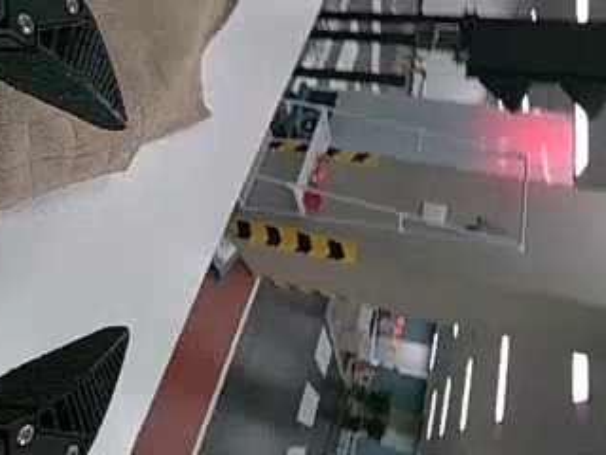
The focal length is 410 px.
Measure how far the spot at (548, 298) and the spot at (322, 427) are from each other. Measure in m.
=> About 8.32 meters.
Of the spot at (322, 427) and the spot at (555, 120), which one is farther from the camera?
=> The spot at (322, 427).
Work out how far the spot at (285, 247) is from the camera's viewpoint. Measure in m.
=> About 2.43 meters.
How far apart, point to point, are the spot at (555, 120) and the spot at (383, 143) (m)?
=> About 1.06 meters.
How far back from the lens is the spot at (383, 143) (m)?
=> About 2.67 meters.
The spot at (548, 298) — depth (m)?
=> About 2.07 meters.
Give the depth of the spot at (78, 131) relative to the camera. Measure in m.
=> About 0.29 meters.
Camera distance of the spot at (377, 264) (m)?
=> About 2.28 meters.
